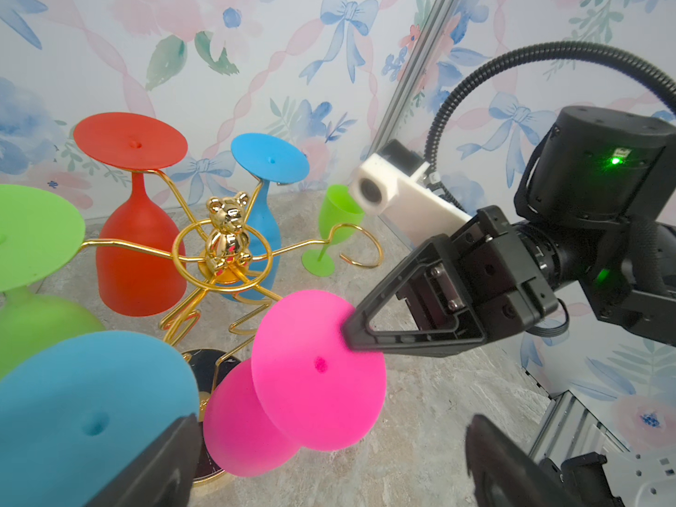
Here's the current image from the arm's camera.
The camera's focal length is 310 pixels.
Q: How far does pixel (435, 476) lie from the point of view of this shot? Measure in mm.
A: 471 millimetres
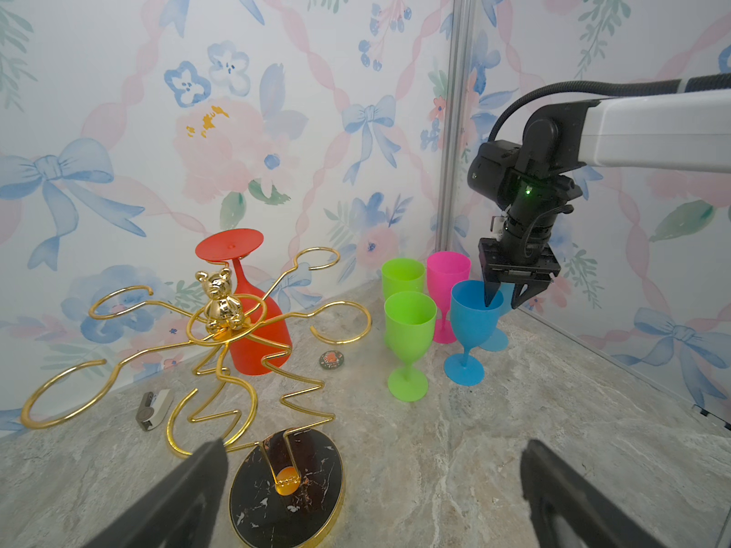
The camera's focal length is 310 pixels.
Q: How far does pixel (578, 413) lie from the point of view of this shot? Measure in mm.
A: 498 millimetres
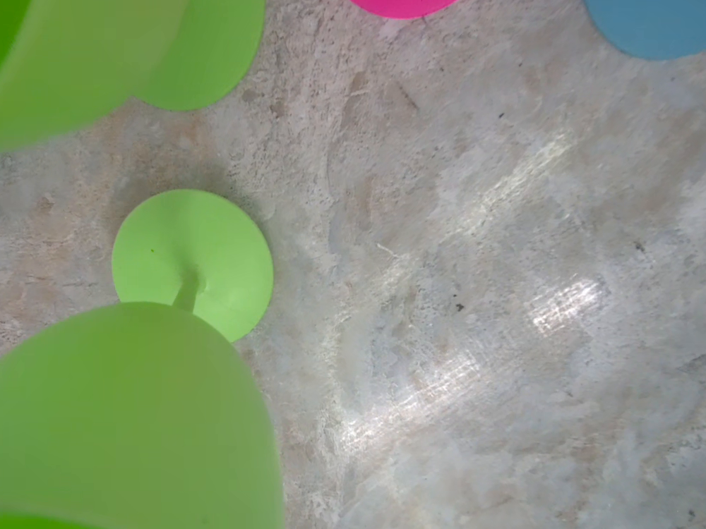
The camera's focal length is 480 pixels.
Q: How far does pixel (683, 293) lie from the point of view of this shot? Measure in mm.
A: 242 millimetres
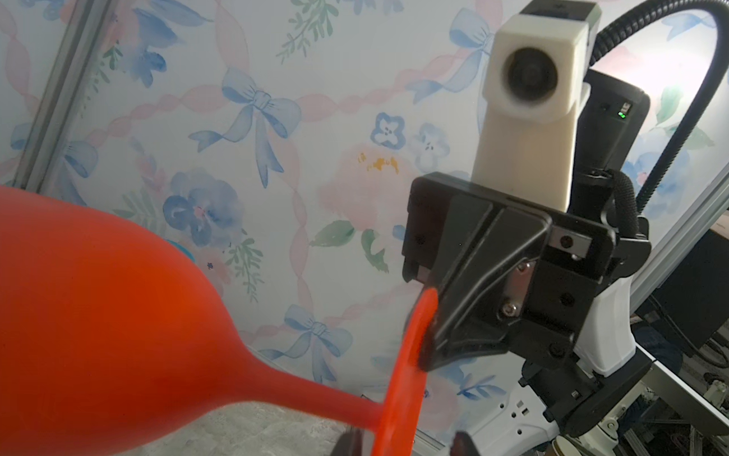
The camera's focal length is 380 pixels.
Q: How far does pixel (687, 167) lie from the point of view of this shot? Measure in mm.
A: 600 millimetres
